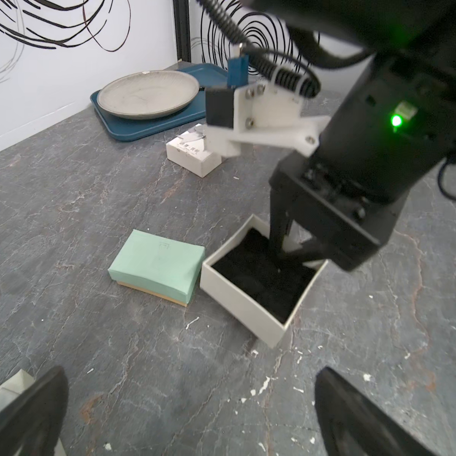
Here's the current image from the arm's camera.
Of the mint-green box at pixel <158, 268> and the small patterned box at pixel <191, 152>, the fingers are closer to the mint-green box.
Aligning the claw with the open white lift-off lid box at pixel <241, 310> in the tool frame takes 37 mm to the right and 51 mm down.
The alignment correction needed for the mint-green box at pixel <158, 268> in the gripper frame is 32 mm to the left and 50 mm down.
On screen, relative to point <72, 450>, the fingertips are higher.
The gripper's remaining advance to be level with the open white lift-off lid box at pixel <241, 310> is 86 mm.
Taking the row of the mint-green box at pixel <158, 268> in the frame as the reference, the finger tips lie below it.
